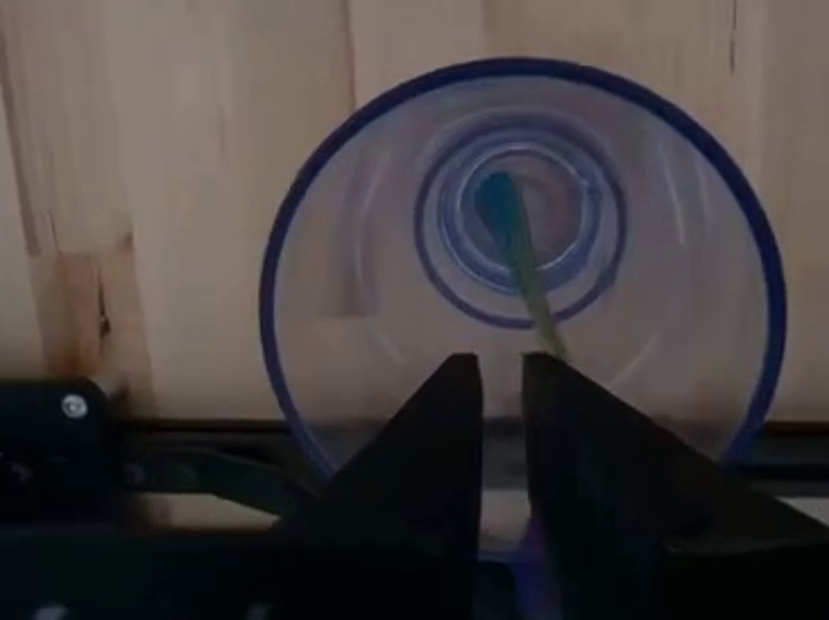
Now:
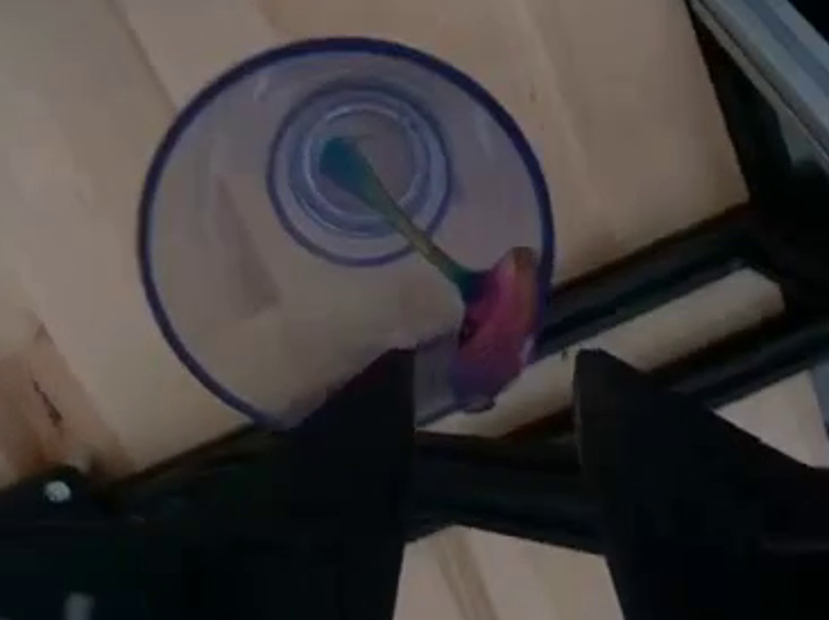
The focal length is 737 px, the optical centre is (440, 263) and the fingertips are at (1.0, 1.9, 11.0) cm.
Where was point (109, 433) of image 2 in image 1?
[147, 370]
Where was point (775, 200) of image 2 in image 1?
out of view
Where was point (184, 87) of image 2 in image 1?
[377, 68]
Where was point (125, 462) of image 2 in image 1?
[151, 406]
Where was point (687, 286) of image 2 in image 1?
[799, 489]
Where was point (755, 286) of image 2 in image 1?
out of view
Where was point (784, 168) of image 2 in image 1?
out of view
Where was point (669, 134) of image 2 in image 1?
out of view
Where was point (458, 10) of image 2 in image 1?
[689, 89]
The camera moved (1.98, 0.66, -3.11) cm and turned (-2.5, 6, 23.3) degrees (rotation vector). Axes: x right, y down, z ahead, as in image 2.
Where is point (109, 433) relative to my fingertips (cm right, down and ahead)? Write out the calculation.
Same point in image 1: (147, 370)
Lens distortion: small
Corrected for the turn = (147, 370) rotated by (2.5, -6, -23.3) degrees = (122, 469)
Shift in y = 469 - 433 = 36 px
Pixels from centre = 469 - 263 = 206 px
Depth = (focal length * move down - pixels from centre * move ahead) / shift = (737 * 0.66 - 206 * (-3.11)) / 36 = (486.42 - (-640.66)) / 36 = 1127.08 / 36 = 31.3 cm
Right of the camera = (x - centre x) * depth / focal length = (109 - 440) * 31.3 / 737 = -14.1 cm
Down from the camera = (y - centre y) * depth / focal length = (433 - 263) * 31.3 / 737 = 7.2 cm
Offset = (right, down, depth) - fingertips = (-14.1, 7.2, 31.3) - (1.0, 1.9, 11.0) = (-15.1, 5.3, 20.3) cm
Between the fingers? no
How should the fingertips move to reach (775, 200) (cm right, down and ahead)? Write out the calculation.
Same point in image 1: out of view, so can't triangulate
Depth by eye ~ 29.7 cm
Right of the camera = (x - centre x) * depth / focal length = (775 - 440) * 29.7 / 737 = 13.5 cm
Down from the camera = (y - centre y) * depth / focal length = (200 - 263) * 29.7 / 737 = -2.5 cm
Offset = (right, down, depth) - fingertips = (13.5, -2.5, 29.7) - (1.0, 1.9, 11.0) = (12.5, -4.4, 18.7) cm
Between the fingers? no
